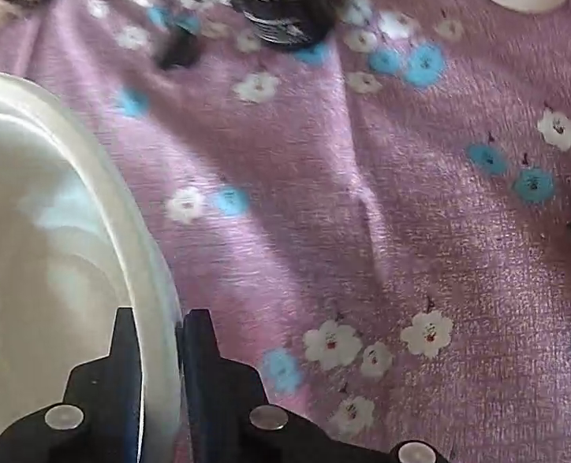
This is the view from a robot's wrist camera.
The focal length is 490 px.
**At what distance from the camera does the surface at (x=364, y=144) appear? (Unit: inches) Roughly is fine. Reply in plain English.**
Depth: 10 in.

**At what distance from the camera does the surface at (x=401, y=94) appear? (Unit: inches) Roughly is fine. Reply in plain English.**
Depth: 10 in.

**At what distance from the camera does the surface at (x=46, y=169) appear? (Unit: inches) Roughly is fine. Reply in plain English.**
Depth: 5 in.

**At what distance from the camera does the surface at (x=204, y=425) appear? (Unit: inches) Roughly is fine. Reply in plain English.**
Depth: 3 in.

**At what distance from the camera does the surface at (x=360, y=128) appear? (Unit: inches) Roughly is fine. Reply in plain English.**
Depth: 10 in.

